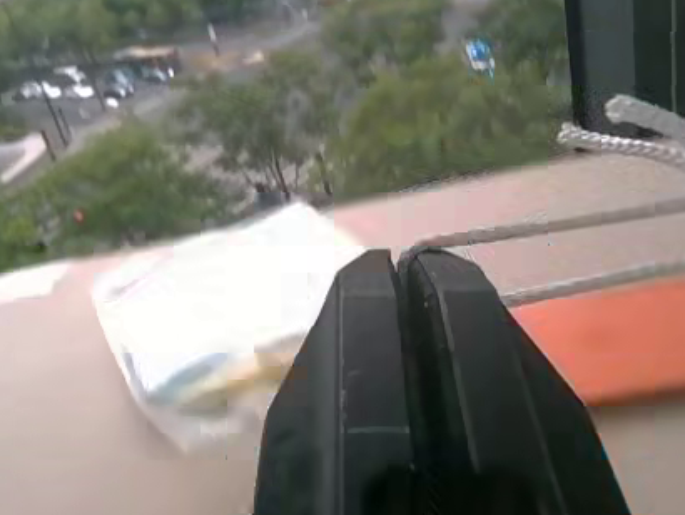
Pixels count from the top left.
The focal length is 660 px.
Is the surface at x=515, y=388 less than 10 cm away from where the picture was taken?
yes
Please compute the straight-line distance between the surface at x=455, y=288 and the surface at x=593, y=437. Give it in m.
0.023 m
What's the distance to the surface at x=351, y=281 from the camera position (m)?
0.085 m
